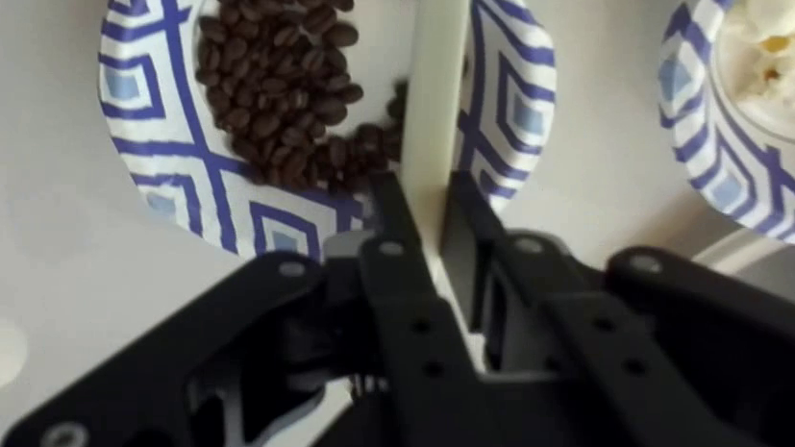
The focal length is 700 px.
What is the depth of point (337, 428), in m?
0.089
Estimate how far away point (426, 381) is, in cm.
8.6
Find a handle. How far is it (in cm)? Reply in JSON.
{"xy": [437, 73], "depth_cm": 15.1}
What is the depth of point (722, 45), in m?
0.233
